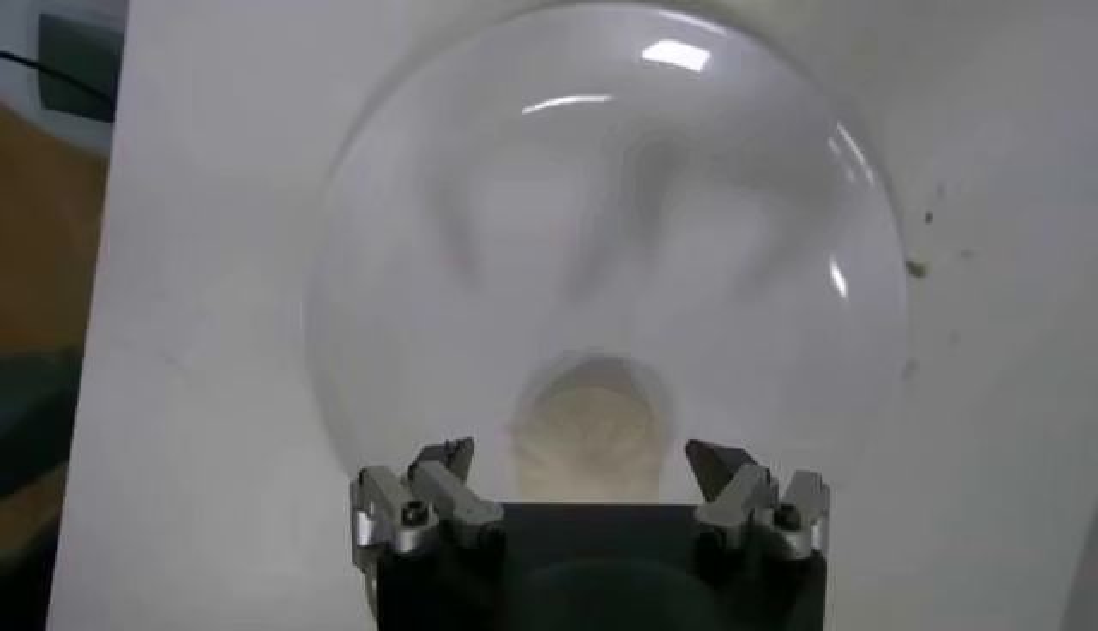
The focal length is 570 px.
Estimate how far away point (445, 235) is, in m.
0.30
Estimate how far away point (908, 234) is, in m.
0.32
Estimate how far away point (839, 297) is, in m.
0.31
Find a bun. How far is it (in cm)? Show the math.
Position in the image: (587, 429)
Edge pixels: (513, 444), (663, 444)
Apparent span = 663 - 513 = 150 px
Actual span: about 8.3 cm
Distance from the camera = focal length * actual span / apparent span = 570 * 8.3 / 150 = 31.5 cm
